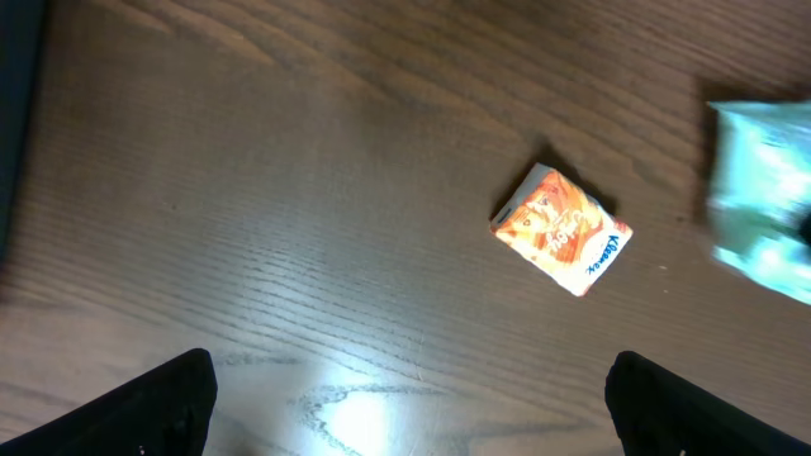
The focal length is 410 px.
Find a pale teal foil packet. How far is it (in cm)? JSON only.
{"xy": [758, 203], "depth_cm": 27.3}
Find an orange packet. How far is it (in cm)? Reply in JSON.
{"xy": [553, 223], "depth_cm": 24.7}
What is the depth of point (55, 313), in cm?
26.3
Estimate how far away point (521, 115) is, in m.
0.264
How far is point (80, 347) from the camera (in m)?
0.268
